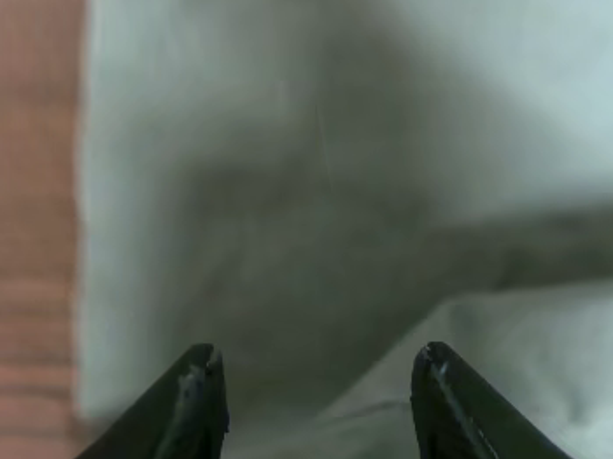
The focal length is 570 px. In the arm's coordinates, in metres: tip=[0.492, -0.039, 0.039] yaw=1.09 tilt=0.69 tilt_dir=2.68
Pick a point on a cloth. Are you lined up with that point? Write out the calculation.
Cloth: pixel (480, 118)
Spot straight below the gripper: (319, 351)
Offset right in the picture: about 0.042 m
Offset up in the picture: about 0.060 m
Picture right, in the arm's axes = (cos(yaw), sin(yaw)) = (cos(1.09), sin(1.09)) = (0.462, 0.887)
Picture up, in the arm's axes = (-sin(yaw), cos(yaw)) = (-0.887, 0.462)
Move = offset right * picture right + offset up * picture up = 0.042 * (0.462, 0.887) + 0.060 * (-0.887, 0.462) = (-0.034, 0.065) m
New position = tip + move = (0.492, -0.039) + (-0.034, 0.065) = (0.458, 0.026) m
Length of the move = sqrt((-0.034)^2 + 0.065^2) = 0.073 m
Lined up (within 0.02 m)? 0.073 >= 0.02, so no
